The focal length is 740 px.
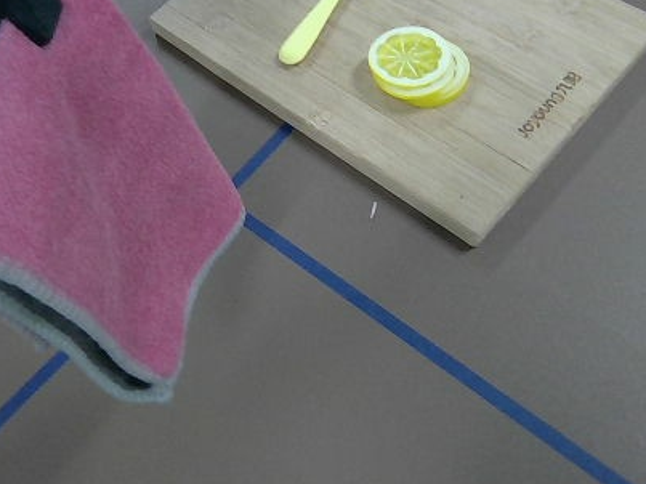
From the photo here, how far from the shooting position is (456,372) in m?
0.466

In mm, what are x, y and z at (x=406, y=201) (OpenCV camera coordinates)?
(58, -29, 524)

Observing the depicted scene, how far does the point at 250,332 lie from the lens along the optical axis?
0.486m

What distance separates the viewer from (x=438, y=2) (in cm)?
59.7

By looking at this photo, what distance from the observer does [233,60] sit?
0.582 metres

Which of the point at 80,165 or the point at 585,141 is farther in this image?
the point at 585,141

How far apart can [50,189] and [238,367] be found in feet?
0.858

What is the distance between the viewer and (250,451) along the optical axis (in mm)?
450

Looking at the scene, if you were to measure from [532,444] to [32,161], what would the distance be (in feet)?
1.098

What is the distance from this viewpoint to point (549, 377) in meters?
0.462

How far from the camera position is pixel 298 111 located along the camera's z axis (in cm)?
55.3

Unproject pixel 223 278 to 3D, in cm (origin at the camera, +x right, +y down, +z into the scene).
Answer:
(-6.8, 2.5, 50.6)

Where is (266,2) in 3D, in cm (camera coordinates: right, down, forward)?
(-4.7, -20.0, 60.9)

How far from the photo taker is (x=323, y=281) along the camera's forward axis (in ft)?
1.644

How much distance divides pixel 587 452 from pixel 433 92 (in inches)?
10.08

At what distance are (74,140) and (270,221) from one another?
11.00 inches

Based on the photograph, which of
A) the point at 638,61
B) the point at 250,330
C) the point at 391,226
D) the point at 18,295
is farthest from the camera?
the point at 638,61

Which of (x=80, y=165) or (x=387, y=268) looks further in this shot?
(x=387, y=268)

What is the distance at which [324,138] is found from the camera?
0.546m

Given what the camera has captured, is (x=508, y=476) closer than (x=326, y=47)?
Yes

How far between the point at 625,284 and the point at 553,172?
0.092 m

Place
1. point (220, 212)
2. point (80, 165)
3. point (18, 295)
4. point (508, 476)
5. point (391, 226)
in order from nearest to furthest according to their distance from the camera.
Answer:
point (18, 295), point (80, 165), point (220, 212), point (508, 476), point (391, 226)

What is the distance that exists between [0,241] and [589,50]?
479 millimetres
